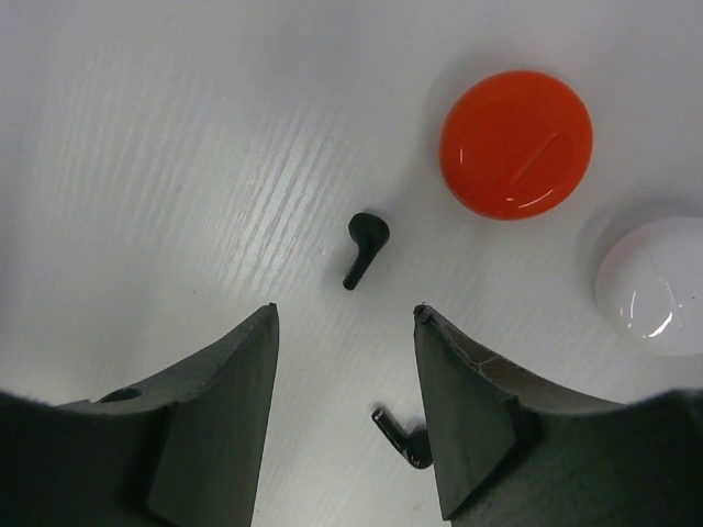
closer: point [347, 260] or the red round case located at [515, 143]: red round case located at [515, 143]
the red round case located at [515, 143] → the white round case located at [653, 287] length (cm): 6.8
range to point [477, 360] (cm): 9.4
estimated depth of the white round case located at [653, 287] (cm): 14.5
point [374, 159] to point [477, 360] straight line (cm): 9.6
point [162, 32] camera range (cm): 16.5
depth to point [374, 159] (cm): 16.5
